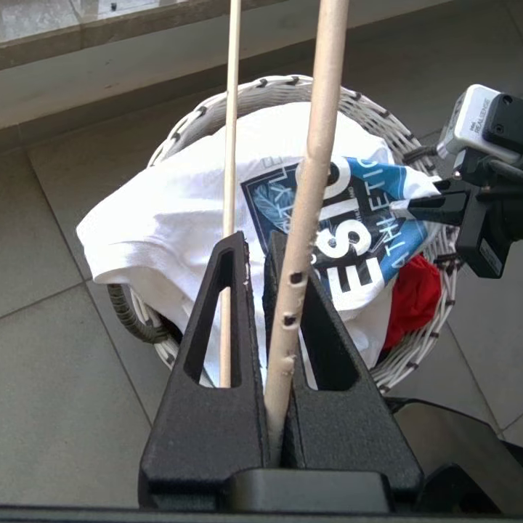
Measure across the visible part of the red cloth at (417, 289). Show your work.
Actual size ≈ 8.8 cm
Edge pixels: (400, 339), (427, 261)
Apparent size = sqrt((427 - 400)^2 + (339 - 261)^2) = 83 px
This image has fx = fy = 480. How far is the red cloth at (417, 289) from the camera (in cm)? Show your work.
Distance = focal length * actual size / apparent size = 480 * 8.8 / 83 = 50.9 cm
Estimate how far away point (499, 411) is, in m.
0.939
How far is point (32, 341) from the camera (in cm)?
70.2
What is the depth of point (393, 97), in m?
0.988
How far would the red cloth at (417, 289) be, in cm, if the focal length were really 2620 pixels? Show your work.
Distance = focal length * actual size / apparent size = 2620 * 8.8 / 83 = 277.8 cm
